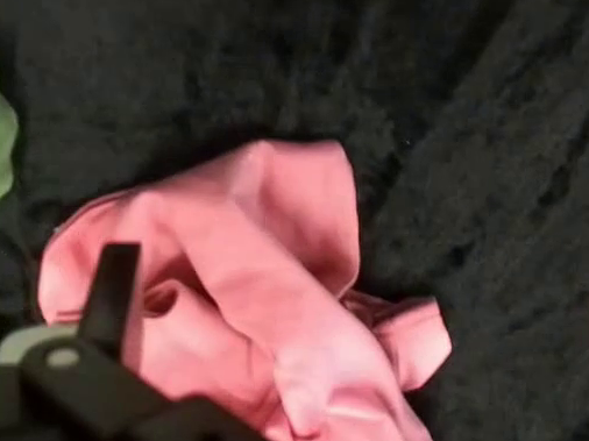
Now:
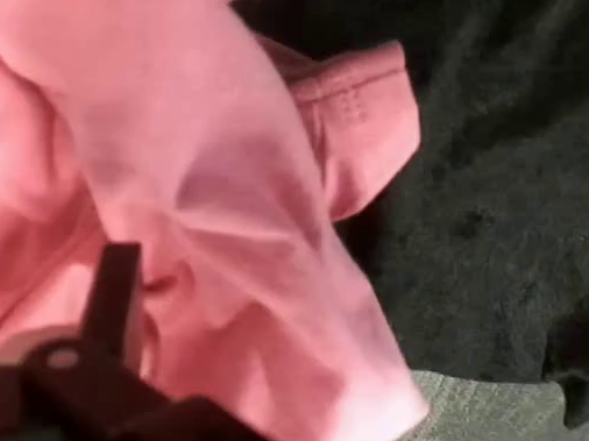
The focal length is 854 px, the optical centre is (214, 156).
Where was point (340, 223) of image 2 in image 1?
[410, 394]
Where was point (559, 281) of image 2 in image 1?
[549, 417]
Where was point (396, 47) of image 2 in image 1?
[435, 297]
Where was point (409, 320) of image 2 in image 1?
out of view
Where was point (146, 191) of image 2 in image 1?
[309, 393]
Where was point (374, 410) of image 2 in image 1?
out of view
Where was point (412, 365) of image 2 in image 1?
out of view
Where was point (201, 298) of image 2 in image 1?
out of view
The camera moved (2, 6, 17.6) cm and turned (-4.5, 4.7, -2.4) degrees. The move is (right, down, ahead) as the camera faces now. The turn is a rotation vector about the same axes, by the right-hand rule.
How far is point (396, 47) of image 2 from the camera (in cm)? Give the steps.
Same point in image 1: (435, 297)
Lens distortion: small
Without the rotation = (435, 297) rotated by (4.5, -4.7, 2.4) degrees = (355, 234)
Parallax in y = 234 - 47 = 187 px
Pixels from centre = 234 - 156 = 78 px
Depth = (focal length · move down - pixels from centre · move ahead) / parallax = (854 · 6 - 78 · 17.6) / 187 = (5124 - 1372.8) / 187 = 3751.2 / 187 = 20.1 cm
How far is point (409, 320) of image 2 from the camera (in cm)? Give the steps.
Same point in image 1: out of view, so can't triangulate
Depth ≈ 25.7 cm
